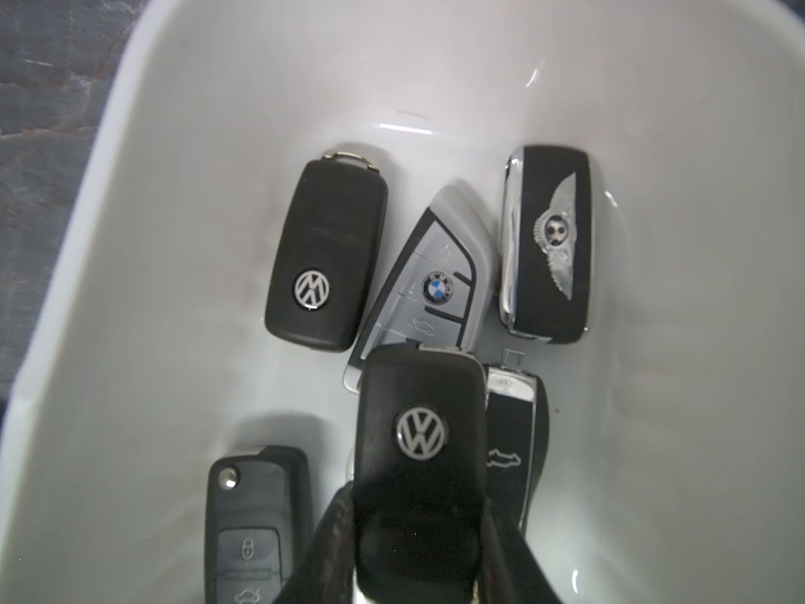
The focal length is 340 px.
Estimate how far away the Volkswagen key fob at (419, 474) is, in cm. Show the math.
Physical size ≈ 3.2 cm
Edges: (354, 471), (484, 477)
Size in the image = sqrt((484 - 354)^2 + (477 - 471)^2) = 130 px
Depth = focal length * physical size / size in the image = 340 * 3.2 / 130 = 8.4 cm
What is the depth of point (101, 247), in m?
0.07
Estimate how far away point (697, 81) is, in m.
0.09
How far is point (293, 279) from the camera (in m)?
0.12
